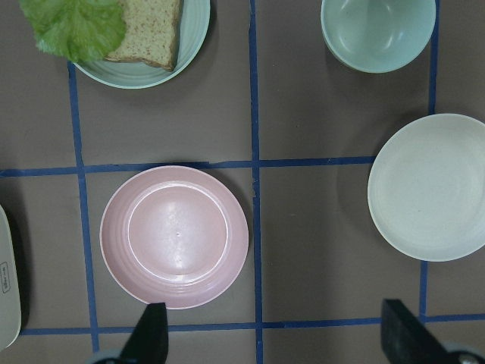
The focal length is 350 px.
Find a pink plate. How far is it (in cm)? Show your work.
Location: (174, 234)
Opposite edges: (100, 237), (248, 237)
Span in the image = 248 − 100 = 148 px
Physical span ≈ 20.7 cm
Distance = focal length × physical span / span in the image = 350 × 20.7 / 148 = 49.0 cm
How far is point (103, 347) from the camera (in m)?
0.523
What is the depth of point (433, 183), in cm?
48.8
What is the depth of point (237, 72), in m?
0.471
